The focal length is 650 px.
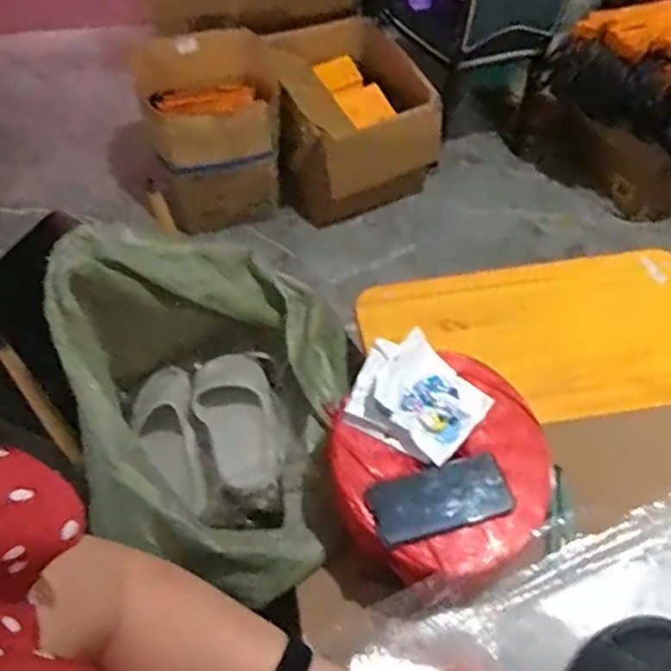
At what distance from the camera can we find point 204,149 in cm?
192.4

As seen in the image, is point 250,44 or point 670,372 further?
point 250,44

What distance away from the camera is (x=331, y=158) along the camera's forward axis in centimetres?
192.0

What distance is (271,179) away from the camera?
2.030 metres

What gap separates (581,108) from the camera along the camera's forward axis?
2.107 m

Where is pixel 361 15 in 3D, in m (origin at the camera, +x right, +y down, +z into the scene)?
(0.089, -1.081, 2.192)

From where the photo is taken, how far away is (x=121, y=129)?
6.865 feet

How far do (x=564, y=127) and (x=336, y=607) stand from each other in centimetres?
186.9

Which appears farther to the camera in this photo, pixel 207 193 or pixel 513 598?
pixel 207 193

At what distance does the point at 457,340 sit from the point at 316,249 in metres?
1.106

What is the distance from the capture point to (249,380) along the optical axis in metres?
1.053

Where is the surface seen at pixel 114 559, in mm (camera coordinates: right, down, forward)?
(-150, 152, 439)

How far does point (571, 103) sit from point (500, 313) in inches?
51.68

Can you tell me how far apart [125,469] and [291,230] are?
56.13 inches

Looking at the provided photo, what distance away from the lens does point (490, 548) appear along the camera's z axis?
741 mm

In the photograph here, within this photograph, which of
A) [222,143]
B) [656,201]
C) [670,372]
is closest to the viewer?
[670,372]

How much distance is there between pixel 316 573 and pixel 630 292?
73.4cm

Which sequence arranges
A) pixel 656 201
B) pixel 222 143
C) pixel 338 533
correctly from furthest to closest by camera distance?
pixel 656 201 → pixel 222 143 → pixel 338 533

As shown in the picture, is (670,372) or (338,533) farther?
(670,372)

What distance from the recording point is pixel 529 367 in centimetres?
105.4

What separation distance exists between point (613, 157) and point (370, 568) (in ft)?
5.884

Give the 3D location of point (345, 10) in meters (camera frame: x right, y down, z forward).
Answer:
(0.034, -1.122, 2.238)

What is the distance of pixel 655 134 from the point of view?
2.032 meters
